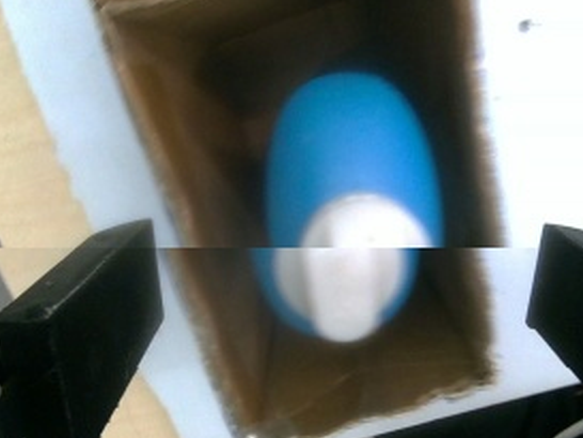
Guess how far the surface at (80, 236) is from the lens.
about 32.1 centimetres

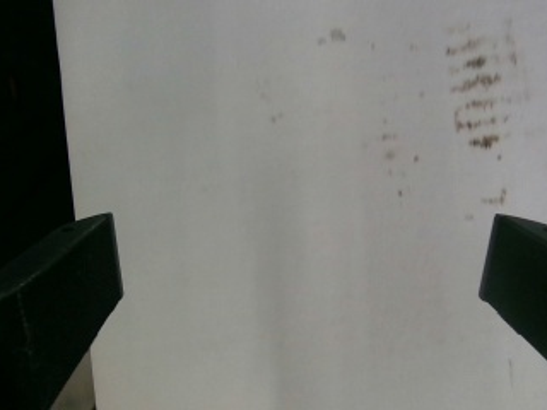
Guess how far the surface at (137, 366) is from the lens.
about 21.2 centimetres

